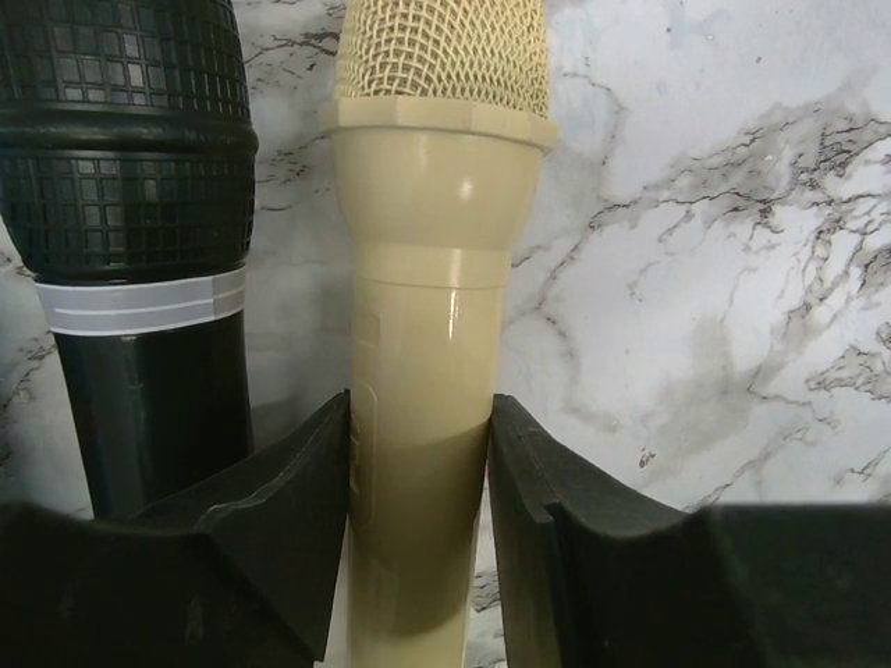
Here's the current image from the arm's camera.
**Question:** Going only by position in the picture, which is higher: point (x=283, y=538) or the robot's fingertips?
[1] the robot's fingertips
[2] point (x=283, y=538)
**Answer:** [1] the robot's fingertips

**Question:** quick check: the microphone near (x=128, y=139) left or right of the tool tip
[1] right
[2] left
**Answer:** [2] left

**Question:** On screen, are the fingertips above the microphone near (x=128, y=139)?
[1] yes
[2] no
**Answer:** [2] no

